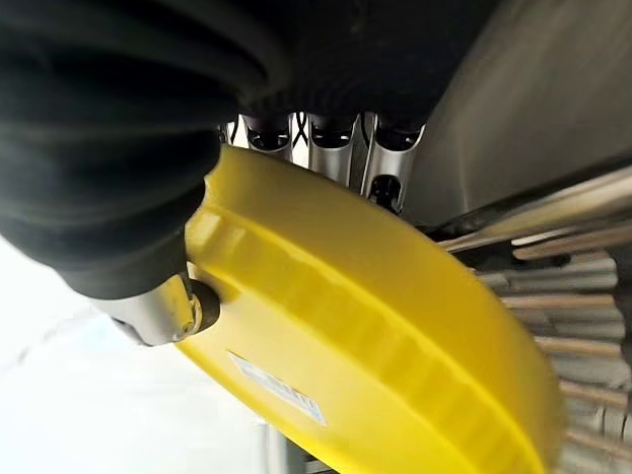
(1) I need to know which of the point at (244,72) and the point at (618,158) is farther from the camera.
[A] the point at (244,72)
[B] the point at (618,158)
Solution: [B]
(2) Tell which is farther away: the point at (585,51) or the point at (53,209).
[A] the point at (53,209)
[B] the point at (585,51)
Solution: [B]
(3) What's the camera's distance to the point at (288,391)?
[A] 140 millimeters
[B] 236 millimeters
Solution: [A]
